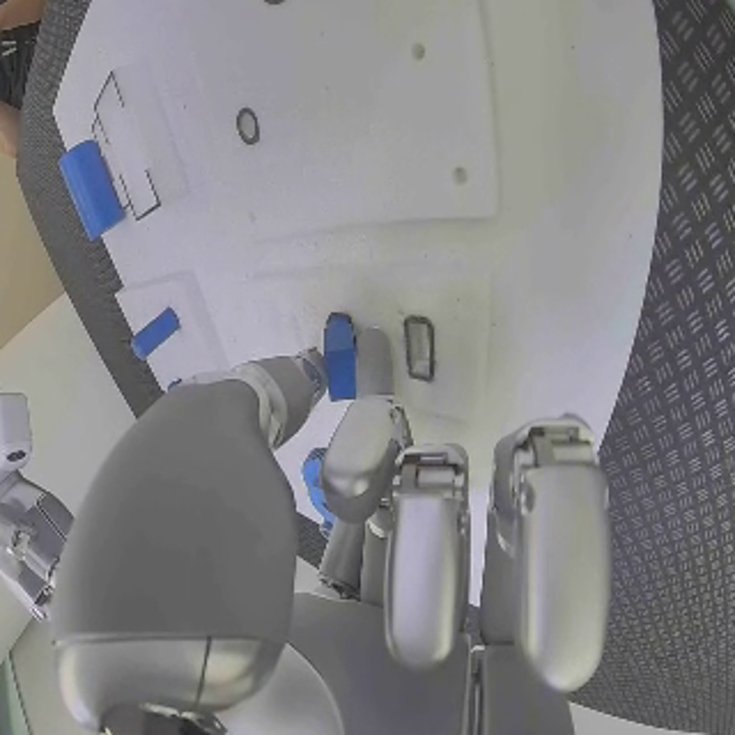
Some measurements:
Input: I'm wondering how far point x=419, y=127 is from point x=127, y=256. Report lengths in mm. Number only.
Output: 246
Input: Depth-wise, point x=127, y=256 or point x=391, y=90: which comes first?
Output: point x=391, y=90
Input: When you look at this picture and think about how far things are from the camera, which would you say is nearer, point x=104, y=159 or point x=389, y=79?
Output: point x=389, y=79
